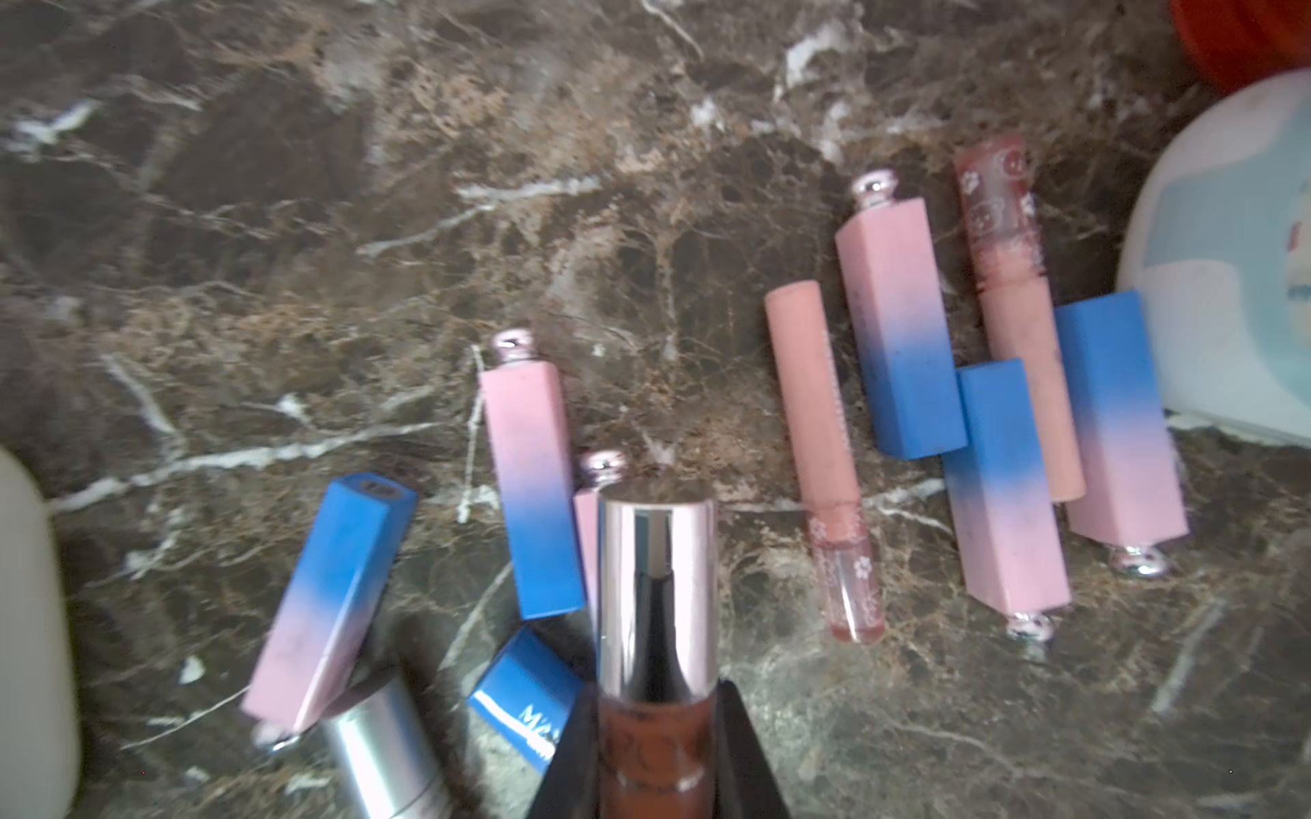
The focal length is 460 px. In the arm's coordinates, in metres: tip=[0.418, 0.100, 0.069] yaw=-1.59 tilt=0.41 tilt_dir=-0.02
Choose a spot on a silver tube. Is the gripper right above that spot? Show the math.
Silver tube: pixel (657, 652)
Where the gripper would land: (653, 673)
Gap right in the image ≈ 0.001 m
Gap up in the image ≈ 0.013 m
Image right, in the arm's axes = (cos(yaw), sin(yaw)) = (cos(-1.59), sin(-1.59)) = (-0.019, -1.000)
Image up, in the arm's axes = (-sin(yaw), cos(yaw)) = (1.000, -0.019)
Move = gap right × image right + gap up × image up = 0.001 × (-0.019, -1.000) + 0.013 × (1.000, -0.019) = (0.013, -0.001) m
Target = tip + move = (0.418, 0.100) + (0.013, -0.001) = (0.431, 0.099) m
Distance to move = √(0.013² + (-0.001)²) = 0.013 m
Lined up (within 0.02 m)? 0.013 < 0.02, so yes
